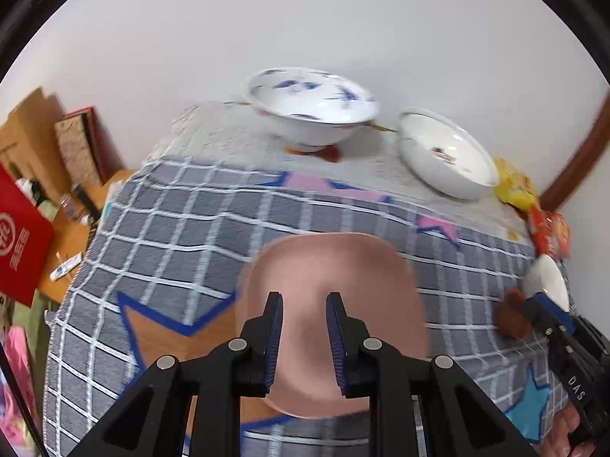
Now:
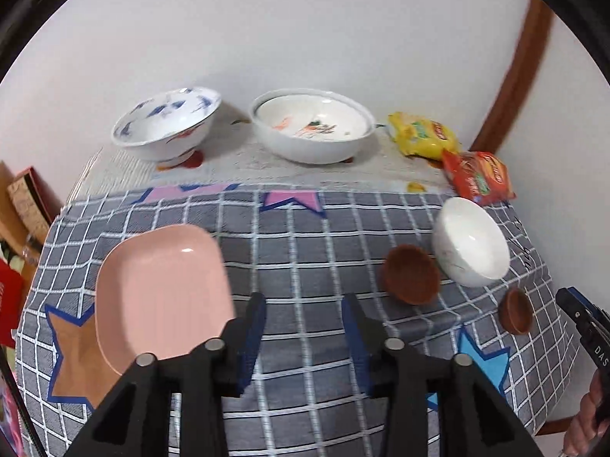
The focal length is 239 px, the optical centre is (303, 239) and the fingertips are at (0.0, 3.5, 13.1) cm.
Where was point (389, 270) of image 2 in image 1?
[506, 309]
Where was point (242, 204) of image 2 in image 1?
[400, 222]
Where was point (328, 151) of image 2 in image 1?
[463, 187]
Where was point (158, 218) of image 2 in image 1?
[313, 214]
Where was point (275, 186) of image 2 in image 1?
[422, 209]
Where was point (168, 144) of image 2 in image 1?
[324, 130]
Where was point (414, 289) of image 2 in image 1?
[517, 326]
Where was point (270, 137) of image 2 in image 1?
[420, 157]
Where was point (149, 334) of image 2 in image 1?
[309, 359]
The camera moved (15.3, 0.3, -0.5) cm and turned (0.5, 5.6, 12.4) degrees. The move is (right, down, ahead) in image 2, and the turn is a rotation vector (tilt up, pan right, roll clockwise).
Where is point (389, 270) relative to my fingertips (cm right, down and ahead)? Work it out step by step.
Match in image 1: (506, 309)
Lens distortion: too large to triangulate
Depth ≈ 24.1 cm
Right of the camera ≈ 9.1 cm
Down from the camera ≈ 3.4 cm
From the fingertips = (right, down, depth) - fingertips = (9.1, 3.4, 24.1) - (0.0, 3.5, 13.1) = (9.1, -0.1, 11.0) cm
Between the fingers? no
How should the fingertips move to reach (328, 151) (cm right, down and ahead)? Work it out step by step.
Match in image 1: (463, 187)
Lens distortion: too large to triangulate
Depth ≈ 29.6 cm
Right of the camera ≈ 3.2 cm
Down from the camera ≈ -11.5 cm
From the fingertips = (right, down, depth) - fingertips = (3.2, -11.5, 29.6) - (0.0, 3.5, 13.1) = (3.2, -15.0, 16.5) cm
Between the fingers? no
